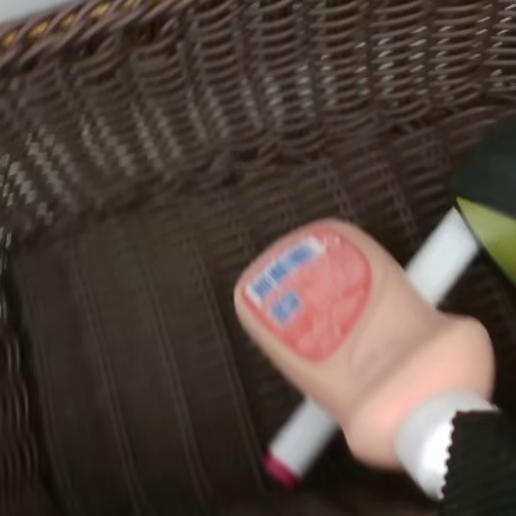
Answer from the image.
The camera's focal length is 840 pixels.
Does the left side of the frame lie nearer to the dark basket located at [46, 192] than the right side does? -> Yes
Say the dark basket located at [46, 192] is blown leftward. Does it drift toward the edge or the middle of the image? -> The edge
